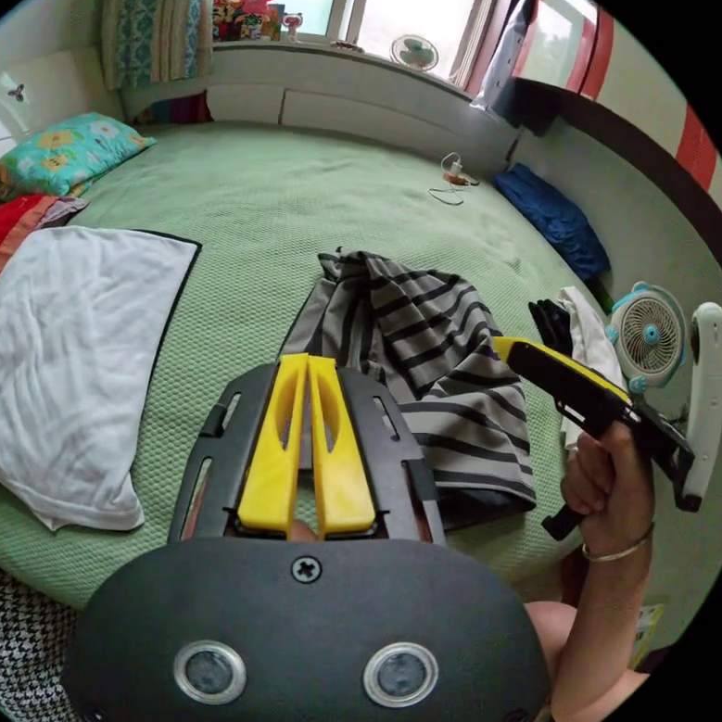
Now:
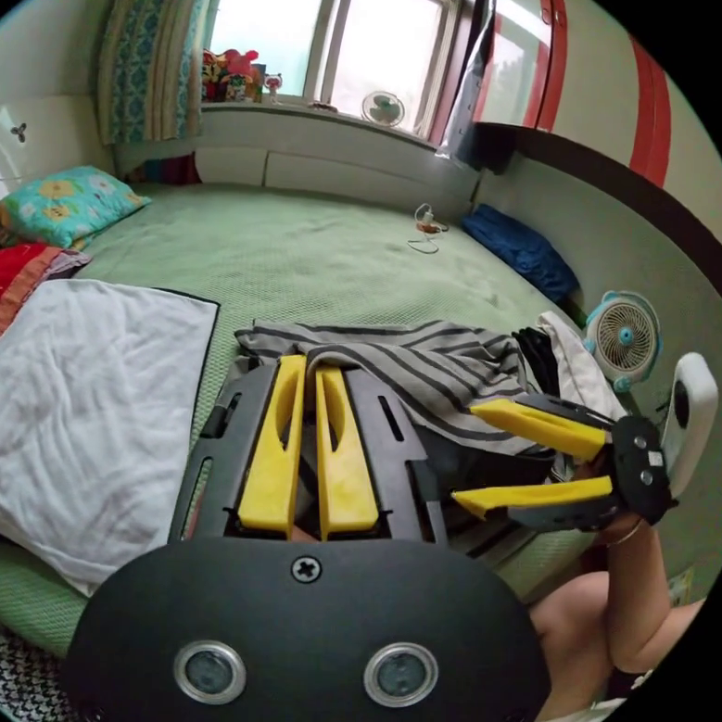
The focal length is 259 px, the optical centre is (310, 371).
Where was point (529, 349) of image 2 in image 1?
[545, 324]
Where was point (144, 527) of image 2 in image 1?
[97, 468]
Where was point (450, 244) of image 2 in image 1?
[478, 199]
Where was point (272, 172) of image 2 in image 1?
[290, 110]
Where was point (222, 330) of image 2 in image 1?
[200, 272]
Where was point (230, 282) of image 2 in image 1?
[217, 221]
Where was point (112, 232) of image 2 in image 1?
[112, 175]
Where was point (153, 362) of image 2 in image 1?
[121, 306]
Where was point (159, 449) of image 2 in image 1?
[117, 393]
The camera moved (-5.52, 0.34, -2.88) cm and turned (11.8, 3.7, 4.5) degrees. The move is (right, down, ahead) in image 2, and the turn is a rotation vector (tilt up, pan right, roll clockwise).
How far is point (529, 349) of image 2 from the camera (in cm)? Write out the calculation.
Same point in image 1: (545, 324)
Lens distortion: too large to triangulate
Depth by eye ≈ 43.9 cm
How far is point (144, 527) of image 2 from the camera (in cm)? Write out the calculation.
Same point in image 1: (97, 468)
Lens distortion: too large to triangulate
Depth by eye ≈ 17.4 cm
